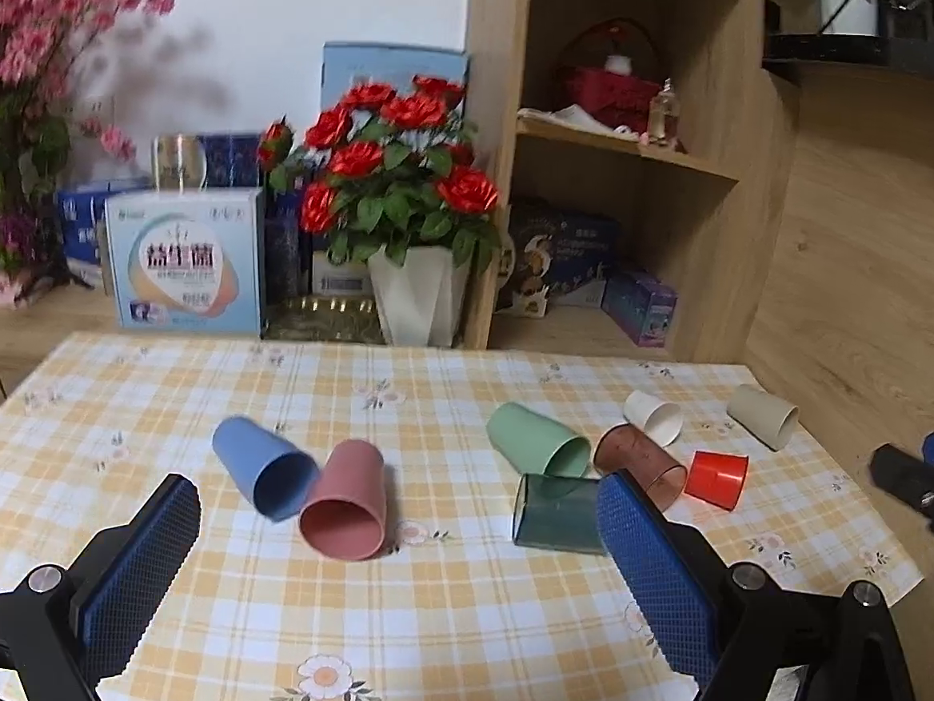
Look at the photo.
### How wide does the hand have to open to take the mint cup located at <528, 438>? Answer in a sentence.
Side to side, the width of the mint cup located at <528, 438> is about 6.3 centimeters.

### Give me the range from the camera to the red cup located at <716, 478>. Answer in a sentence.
The depth at the red cup located at <716, 478> is 43.6 centimeters.

